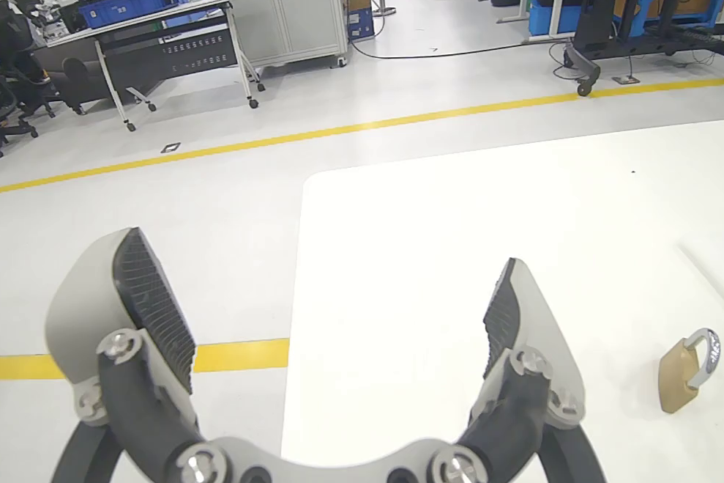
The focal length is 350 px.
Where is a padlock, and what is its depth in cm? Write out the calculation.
Position in the image: (684, 377)
Edge pixels: (668, 351), (702, 384)
Span in pixels = sqrt((702 - 668)^2 + (384 - 351)^2) = 47 px
Real span ≈ 3.2 cm
Distance from the camera = focal length * real span / span in pixels = 350 * 3.2 / 47 = 23.8 cm
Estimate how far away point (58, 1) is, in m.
3.018
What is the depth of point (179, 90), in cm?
339.1
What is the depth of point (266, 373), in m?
1.137
